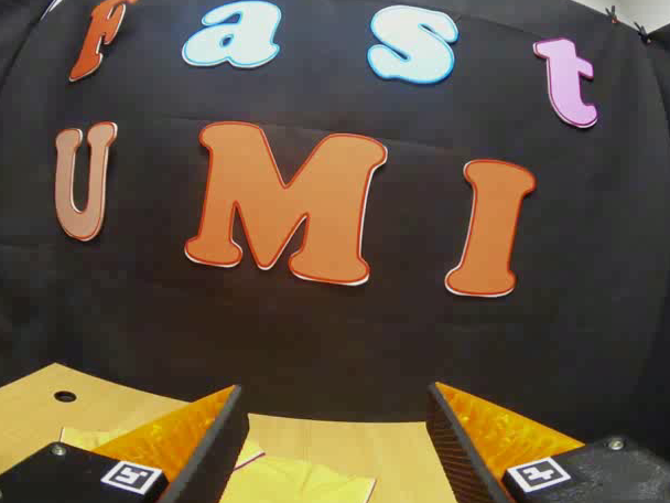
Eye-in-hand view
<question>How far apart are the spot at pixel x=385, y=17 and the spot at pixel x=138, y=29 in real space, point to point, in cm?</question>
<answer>61.2cm.</answer>
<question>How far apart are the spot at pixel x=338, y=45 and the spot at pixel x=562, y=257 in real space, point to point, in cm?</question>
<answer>71.6cm.</answer>
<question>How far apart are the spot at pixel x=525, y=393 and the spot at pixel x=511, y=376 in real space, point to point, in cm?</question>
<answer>7.6cm.</answer>
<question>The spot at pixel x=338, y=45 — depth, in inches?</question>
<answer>25.1in.</answer>
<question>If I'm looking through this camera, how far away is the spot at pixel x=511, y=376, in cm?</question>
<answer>70.5cm.</answer>
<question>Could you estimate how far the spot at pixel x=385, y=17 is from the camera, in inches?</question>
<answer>24.9in.</answer>
